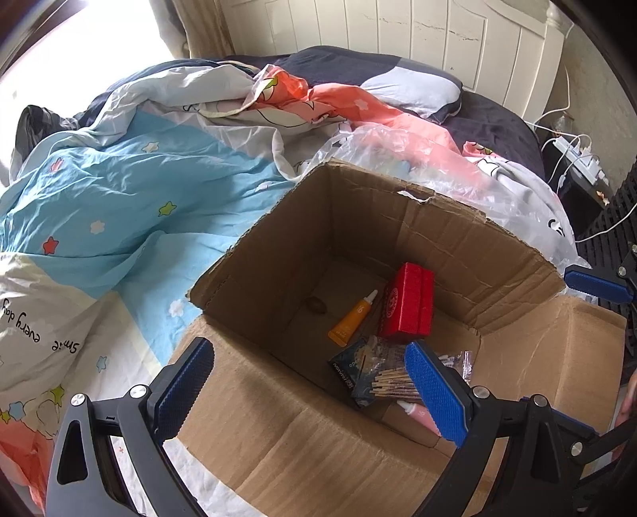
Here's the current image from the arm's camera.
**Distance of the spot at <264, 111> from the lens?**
Measured from the camera, the spot at <264, 111> is 36.6 cm away.

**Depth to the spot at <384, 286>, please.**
Looking through the camera, the spot at <384, 286> is about 28.6 cm away.

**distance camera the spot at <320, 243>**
Along the camera's viewing axis, the spot at <320, 243> is 25.3 cm out.

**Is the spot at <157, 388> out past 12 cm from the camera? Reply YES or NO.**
NO

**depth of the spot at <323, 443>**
The photo places the spot at <323, 443> at a depth of 10.0 cm.

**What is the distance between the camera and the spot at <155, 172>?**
The spot at <155, 172> is at a depth of 31.0 cm.

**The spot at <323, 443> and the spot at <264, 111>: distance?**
The distance of the spot at <323, 443> from the spot at <264, 111> is about 46.6 cm.

